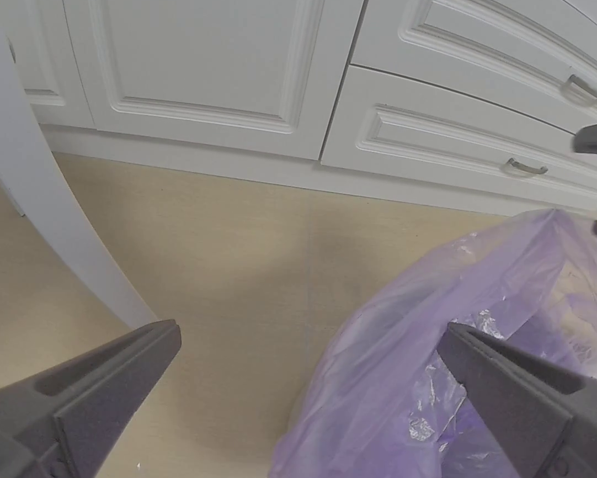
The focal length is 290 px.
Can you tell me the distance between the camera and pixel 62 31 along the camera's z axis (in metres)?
0.268

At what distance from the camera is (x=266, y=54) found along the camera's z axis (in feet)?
1.034

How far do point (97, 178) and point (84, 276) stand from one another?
42.5cm

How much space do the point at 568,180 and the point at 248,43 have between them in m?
0.698

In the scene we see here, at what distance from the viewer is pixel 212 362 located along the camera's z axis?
1.177 ft

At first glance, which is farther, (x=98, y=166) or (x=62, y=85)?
(x=98, y=166)

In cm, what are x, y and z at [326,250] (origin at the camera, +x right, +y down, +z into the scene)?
(4.7, 2.0, 48.0)

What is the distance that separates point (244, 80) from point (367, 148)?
219 millimetres

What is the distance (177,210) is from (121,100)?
204mm

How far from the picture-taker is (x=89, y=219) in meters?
0.429

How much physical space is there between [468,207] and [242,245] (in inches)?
19.01

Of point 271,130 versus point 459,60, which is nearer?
point 459,60

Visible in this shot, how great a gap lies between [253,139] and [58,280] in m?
0.378

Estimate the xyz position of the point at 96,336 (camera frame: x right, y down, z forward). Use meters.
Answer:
(-0.271, 0.141, 0.339)

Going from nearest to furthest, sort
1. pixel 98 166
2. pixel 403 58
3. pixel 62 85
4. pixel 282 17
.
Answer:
1. pixel 282 17
2. pixel 403 58
3. pixel 62 85
4. pixel 98 166

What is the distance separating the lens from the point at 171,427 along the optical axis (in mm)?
305

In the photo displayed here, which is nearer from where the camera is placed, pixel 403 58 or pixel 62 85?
pixel 403 58

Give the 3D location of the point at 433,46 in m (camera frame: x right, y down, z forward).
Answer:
(0.174, -0.239, 0.287)

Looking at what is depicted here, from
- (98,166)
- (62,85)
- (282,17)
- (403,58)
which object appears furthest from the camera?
(98,166)

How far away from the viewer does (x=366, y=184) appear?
0.522 metres

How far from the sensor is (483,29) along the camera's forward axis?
0.843 ft

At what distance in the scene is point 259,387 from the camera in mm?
353

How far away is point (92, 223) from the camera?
1.400 ft
